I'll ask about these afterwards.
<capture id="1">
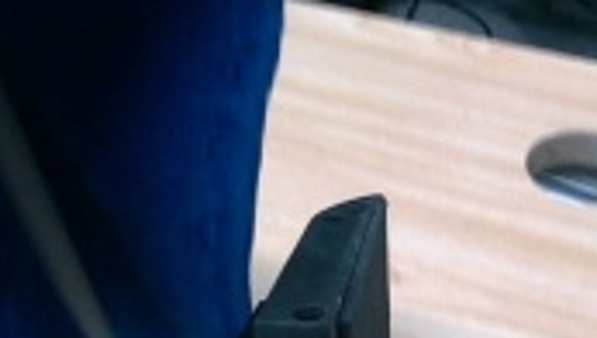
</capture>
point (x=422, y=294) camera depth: 0.25 meters.
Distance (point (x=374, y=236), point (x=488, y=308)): 0.16 meters.
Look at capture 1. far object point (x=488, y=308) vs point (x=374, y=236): Point (x=488, y=308).
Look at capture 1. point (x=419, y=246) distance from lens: 0.27 meters.
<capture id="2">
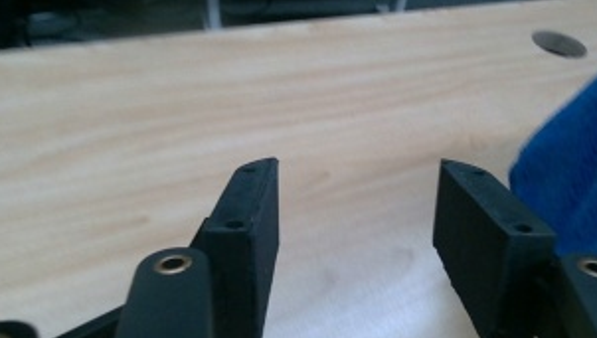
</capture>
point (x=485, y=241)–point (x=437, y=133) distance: 0.21 meters.
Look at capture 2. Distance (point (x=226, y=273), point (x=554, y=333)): 0.06 meters.
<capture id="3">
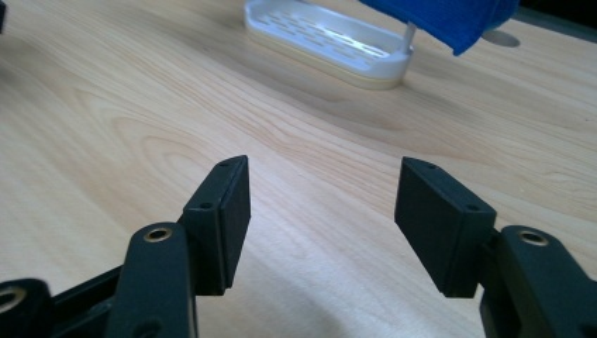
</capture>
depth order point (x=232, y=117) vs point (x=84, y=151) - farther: Point (x=232, y=117).
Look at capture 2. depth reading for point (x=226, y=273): 0.08 meters.
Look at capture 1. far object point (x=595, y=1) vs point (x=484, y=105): Point (x=595, y=1).
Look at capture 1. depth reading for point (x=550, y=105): 0.33 meters.
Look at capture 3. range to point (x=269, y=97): 0.24 meters.
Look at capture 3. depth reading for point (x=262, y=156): 0.19 meters.
